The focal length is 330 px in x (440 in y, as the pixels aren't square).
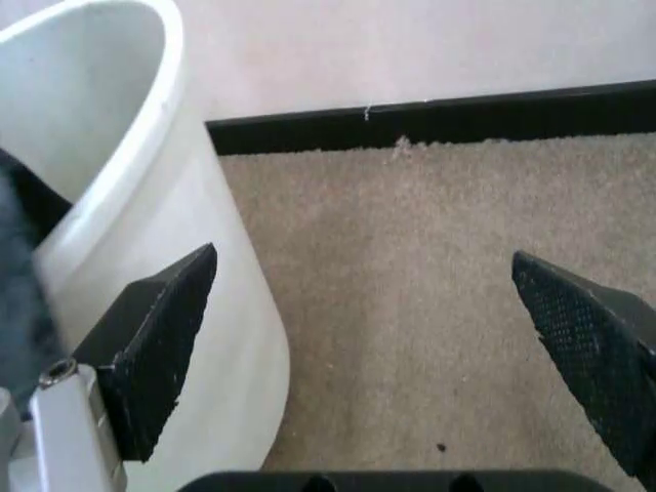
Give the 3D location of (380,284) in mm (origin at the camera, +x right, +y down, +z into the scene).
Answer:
(67, 32, 397)

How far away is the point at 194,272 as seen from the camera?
0.326 feet

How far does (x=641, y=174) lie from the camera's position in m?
0.374

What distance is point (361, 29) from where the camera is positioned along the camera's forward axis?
409 mm

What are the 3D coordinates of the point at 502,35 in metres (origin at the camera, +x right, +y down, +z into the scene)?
(0.203, -0.182, 0.376)

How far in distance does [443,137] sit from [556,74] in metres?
0.137

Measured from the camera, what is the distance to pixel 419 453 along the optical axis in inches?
11.94

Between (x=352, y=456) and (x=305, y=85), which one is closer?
(x=352, y=456)

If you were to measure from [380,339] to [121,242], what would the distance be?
0.280 metres

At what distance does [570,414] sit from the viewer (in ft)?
0.952

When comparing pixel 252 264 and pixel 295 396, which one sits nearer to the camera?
pixel 252 264

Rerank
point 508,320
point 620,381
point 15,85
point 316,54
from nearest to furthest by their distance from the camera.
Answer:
point 620,381, point 15,85, point 508,320, point 316,54

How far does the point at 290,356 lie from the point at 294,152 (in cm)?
26.6

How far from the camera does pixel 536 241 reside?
0.372 meters

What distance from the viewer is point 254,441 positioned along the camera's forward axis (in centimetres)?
29.4

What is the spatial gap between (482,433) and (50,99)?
435mm

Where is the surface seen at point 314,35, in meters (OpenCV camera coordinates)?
(-0.014, -0.206, 0.427)

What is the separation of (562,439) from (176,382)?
0.327 metres

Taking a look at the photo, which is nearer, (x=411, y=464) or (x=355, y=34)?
(x=411, y=464)

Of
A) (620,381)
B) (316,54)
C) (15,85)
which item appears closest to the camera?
(620,381)

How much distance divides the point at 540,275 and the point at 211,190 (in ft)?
0.567

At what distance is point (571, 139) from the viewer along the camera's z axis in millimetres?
420

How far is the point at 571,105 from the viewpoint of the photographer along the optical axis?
0.401m
